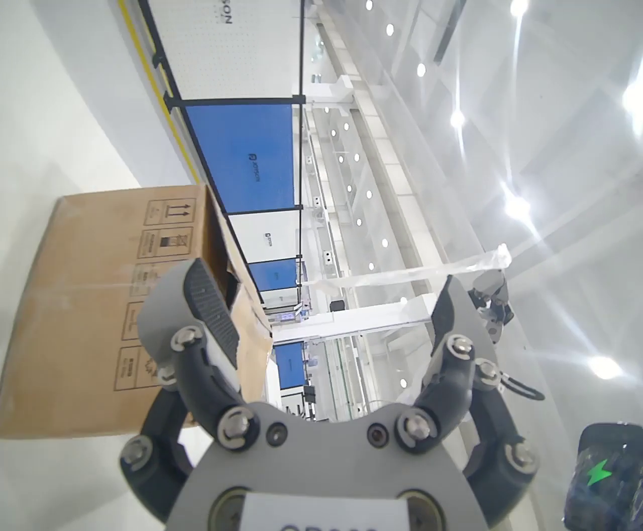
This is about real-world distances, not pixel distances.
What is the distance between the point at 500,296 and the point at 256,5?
2238 millimetres

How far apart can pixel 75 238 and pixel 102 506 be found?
1.015 ft

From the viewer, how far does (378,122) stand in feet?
19.805

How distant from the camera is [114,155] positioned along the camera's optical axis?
1.124ft

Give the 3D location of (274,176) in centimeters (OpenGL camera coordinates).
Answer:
(-60.9, 102.2, -272.5)

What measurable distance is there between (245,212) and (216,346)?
3335mm

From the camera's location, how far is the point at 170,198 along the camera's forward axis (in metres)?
0.257

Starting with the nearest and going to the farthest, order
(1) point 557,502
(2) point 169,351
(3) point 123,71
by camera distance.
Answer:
(2) point 169,351 < (3) point 123,71 < (1) point 557,502

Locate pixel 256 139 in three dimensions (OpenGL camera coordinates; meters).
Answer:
(-0.702, 1.241, -2.316)

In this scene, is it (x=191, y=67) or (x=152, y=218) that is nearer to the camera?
(x=152, y=218)

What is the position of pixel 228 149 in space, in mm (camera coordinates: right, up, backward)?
(-995, 1169, -2363)

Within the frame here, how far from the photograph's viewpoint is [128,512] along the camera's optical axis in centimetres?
28.0

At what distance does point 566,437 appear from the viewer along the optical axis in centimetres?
339.1

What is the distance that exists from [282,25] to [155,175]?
55.23 inches

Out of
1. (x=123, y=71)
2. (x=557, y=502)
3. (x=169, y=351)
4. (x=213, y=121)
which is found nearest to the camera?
(x=169, y=351)

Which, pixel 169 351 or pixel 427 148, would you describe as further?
pixel 427 148

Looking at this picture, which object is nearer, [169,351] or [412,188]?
[169,351]

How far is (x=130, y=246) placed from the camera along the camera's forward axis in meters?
0.227

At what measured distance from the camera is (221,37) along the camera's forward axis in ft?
5.275

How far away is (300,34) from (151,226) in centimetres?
218.0

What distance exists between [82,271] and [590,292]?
187.15 inches

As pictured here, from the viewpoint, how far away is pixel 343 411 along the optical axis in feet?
20.434

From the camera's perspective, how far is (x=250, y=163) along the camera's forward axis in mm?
2538
